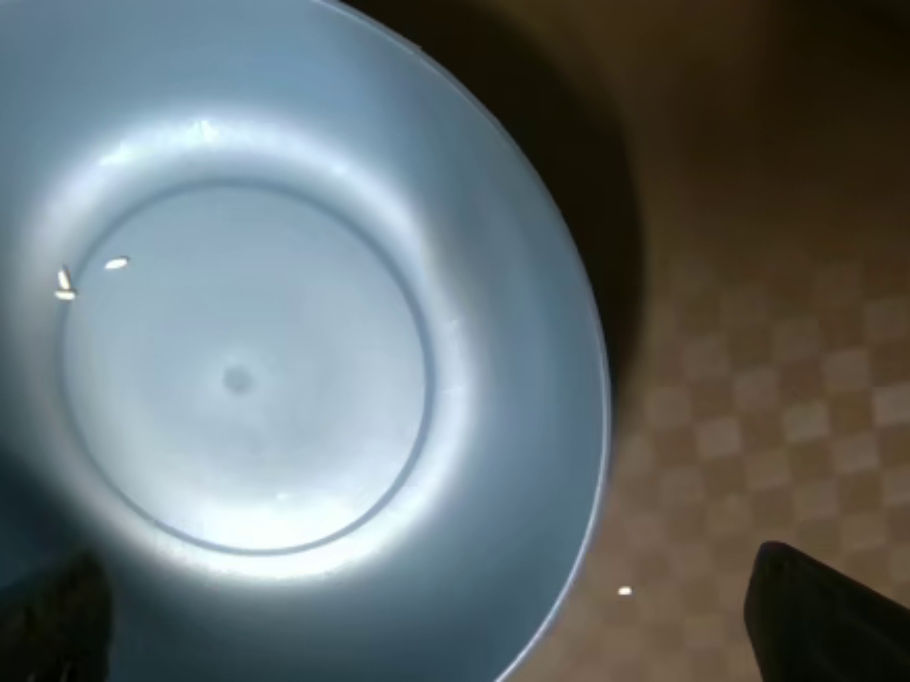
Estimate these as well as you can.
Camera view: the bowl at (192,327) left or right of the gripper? left
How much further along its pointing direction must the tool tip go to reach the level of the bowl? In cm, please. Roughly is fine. 11
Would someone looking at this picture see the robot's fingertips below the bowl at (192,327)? yes
